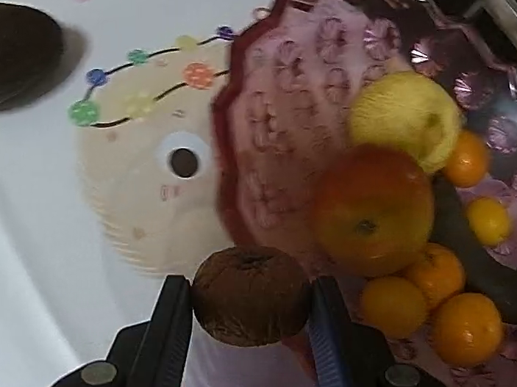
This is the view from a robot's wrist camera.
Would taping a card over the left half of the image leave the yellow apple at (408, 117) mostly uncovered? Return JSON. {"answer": "yes"}
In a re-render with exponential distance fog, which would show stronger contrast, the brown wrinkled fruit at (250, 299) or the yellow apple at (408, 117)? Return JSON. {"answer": "the brown wrinkled fruit"}
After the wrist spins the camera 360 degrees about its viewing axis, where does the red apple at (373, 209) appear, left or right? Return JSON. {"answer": "right"}
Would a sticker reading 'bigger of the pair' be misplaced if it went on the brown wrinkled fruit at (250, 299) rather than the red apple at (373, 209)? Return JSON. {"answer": "yes"}
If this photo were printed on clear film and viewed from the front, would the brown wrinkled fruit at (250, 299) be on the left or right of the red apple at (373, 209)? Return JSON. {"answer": "left"}
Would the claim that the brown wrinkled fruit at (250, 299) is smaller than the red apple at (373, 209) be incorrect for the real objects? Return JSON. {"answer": "no"}
